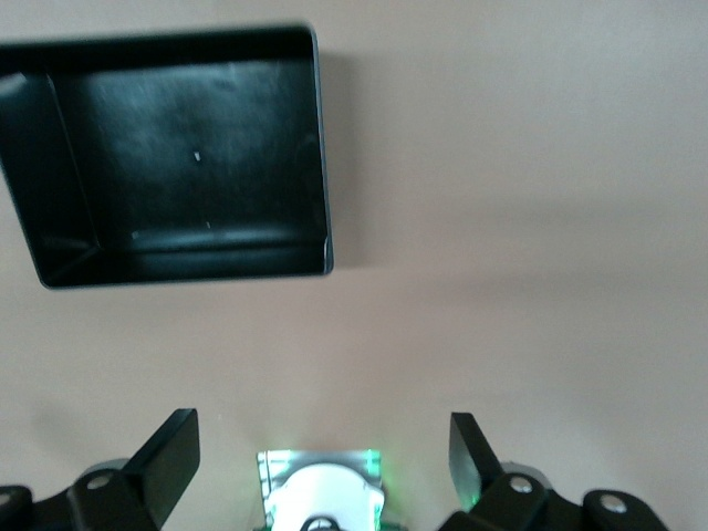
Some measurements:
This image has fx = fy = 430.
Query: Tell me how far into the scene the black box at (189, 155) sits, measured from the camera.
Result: around 512 mm
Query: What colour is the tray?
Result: The tray is black.
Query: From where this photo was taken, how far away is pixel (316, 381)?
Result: around 625 mm
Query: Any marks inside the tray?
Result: Yes, there are a few small pale specks on its dark inner surface.
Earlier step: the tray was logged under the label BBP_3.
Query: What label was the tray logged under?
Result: BBP_3
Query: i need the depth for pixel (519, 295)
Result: around 576 mm
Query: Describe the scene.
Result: An empty-looking black rectangular tray sits at the upper left on a plain, pale surface. Two dark gripper fingers are spread apart along the bottom edge, with a white part lit by a greenish glow between them.
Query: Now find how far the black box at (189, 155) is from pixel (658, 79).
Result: around 550 mm
